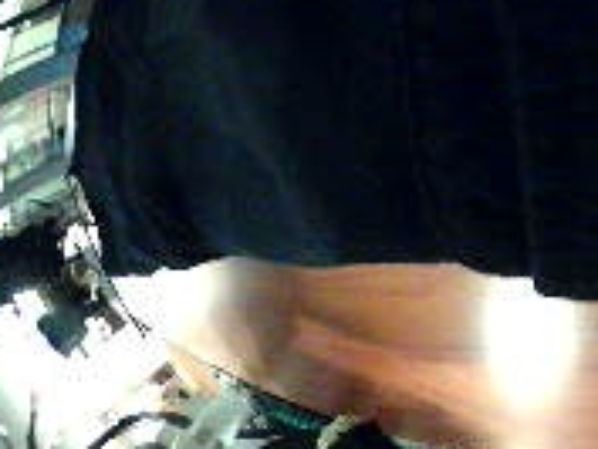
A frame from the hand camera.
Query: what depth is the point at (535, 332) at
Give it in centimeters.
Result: approximately 7.1 centimetres
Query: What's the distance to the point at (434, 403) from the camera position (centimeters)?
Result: approximately 12.5 centimetres
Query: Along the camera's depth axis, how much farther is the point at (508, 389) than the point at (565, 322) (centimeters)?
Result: approximately 2.5 centimetres
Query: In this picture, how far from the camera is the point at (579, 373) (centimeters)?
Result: approximately 5.7 centimetres
